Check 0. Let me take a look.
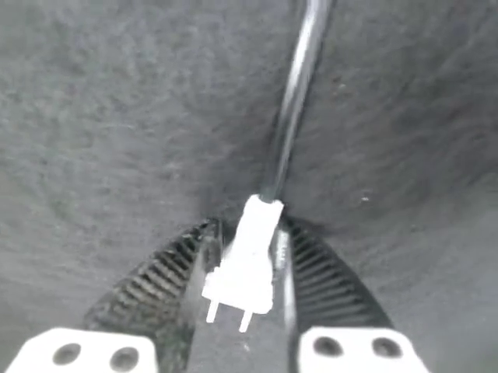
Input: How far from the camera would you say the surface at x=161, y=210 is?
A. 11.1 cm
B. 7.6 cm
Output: A
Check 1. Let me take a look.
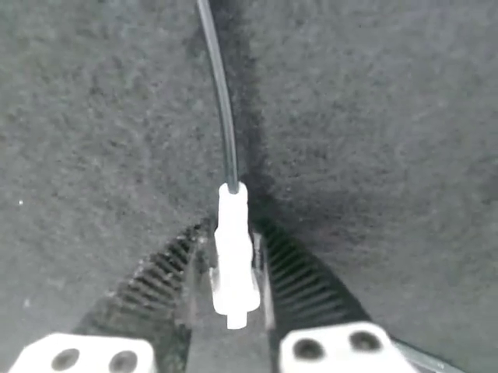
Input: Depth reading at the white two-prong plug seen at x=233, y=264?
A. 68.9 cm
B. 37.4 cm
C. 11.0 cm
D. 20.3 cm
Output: C
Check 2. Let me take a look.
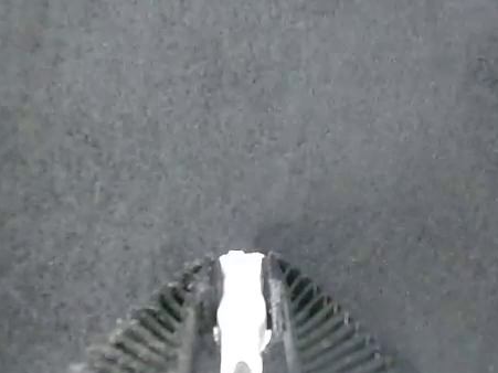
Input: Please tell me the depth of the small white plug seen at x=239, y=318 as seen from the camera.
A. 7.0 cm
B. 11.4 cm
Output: B
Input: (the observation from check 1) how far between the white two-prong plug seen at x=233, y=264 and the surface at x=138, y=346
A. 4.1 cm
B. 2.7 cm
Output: A
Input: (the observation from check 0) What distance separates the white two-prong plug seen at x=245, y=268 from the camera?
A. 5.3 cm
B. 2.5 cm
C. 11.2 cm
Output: C
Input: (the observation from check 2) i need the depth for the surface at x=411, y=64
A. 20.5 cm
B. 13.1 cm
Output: B
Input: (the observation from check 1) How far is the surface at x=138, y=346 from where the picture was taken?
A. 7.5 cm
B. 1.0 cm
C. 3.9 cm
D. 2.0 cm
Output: A
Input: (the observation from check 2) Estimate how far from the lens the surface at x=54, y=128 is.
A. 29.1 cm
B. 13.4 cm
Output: B
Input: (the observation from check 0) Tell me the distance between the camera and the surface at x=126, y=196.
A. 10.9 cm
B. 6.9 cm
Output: A
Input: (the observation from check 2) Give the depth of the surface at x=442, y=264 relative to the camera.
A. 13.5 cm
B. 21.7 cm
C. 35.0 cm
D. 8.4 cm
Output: A
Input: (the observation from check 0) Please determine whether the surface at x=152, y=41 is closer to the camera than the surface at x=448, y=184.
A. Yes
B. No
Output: A
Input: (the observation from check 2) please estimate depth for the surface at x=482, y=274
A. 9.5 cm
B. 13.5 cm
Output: B
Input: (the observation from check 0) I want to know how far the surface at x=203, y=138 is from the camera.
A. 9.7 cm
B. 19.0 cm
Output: A
